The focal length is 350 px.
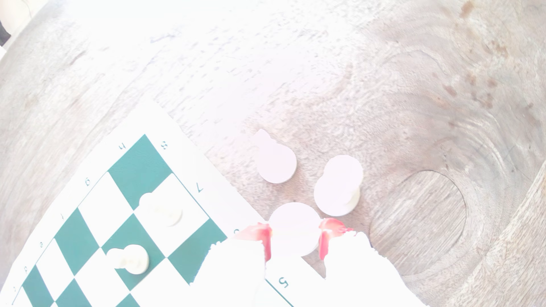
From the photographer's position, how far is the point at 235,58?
0.750 feet

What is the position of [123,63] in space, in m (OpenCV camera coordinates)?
(-0.129, -0.077, 0.240)

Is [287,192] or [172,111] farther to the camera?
[172,111]

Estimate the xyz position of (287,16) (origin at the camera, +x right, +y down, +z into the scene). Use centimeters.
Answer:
(0.1, -10.5, 23.6)

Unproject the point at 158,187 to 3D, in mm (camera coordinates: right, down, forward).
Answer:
(-79, 17, 204)

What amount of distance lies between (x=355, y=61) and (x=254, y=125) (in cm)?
7.9

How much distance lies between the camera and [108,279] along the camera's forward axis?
18.9 cm

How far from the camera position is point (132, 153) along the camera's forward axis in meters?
0.214

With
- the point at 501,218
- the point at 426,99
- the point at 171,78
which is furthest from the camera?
the point at 171,78

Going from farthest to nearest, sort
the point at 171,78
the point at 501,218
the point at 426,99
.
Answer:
1. the point at 171,78
2. the point at 426,99
3. the point at 501,218

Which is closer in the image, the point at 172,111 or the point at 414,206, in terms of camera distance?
the point at 414,206

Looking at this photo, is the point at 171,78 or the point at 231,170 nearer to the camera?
the point at 231,170

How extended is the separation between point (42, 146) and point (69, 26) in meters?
0.138

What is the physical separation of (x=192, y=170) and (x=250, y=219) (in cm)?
4.7

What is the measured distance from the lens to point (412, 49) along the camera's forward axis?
0.220 metres

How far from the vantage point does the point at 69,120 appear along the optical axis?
231 mm

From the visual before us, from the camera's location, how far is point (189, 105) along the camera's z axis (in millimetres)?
221

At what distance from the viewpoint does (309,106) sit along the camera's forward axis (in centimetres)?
21.2

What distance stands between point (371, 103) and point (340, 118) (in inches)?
0.89

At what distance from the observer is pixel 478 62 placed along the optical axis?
21.3 centimetres

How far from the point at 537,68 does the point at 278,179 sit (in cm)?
23.5

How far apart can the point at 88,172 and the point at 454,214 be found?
243 millimetres

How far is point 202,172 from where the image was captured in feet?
0.672
